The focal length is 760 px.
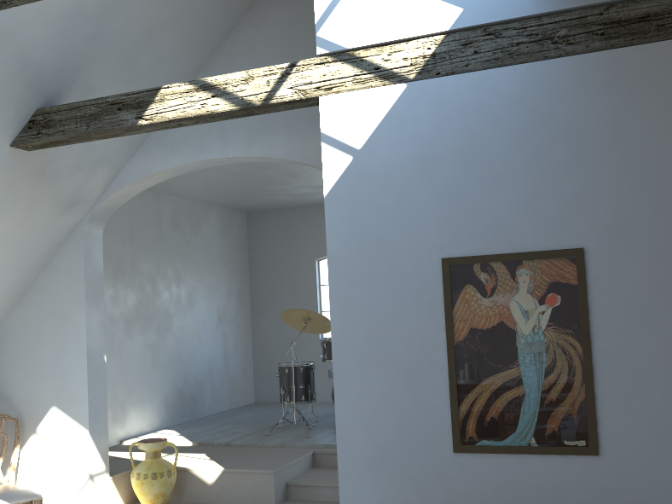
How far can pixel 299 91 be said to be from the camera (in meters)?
4.53

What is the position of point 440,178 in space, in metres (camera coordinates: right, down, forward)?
(0.57, -0.40, 4.18)

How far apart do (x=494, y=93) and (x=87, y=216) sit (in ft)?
12.9

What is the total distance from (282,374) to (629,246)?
18.7 feet

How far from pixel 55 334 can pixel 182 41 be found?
279cm

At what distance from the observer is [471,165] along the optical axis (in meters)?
4.12

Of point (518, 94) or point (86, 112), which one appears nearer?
point (518, 94)

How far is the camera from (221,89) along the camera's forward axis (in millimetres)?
4706

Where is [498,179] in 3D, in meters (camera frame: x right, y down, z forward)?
(0.87, -0.39, 4.06)

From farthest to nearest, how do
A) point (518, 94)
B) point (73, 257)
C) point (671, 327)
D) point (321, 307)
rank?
point (321, 307) → point (73, 257) → point (518, 94) → point (671, 327)

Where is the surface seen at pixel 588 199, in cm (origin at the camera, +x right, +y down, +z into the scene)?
(129, -27, 390)

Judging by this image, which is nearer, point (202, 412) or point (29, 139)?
point (29, 139)

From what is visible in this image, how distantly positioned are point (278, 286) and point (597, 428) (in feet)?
26.3

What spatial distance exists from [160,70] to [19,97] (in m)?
1.19

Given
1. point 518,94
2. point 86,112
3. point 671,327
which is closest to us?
point 671,327

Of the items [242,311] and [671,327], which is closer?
[671,327]

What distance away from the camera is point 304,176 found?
29.6 feet

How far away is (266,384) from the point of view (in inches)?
453

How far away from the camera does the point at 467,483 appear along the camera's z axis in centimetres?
403

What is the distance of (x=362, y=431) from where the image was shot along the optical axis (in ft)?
13.9

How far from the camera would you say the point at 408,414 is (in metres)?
4.16

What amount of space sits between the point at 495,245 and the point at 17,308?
4.64m

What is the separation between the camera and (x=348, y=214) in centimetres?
435
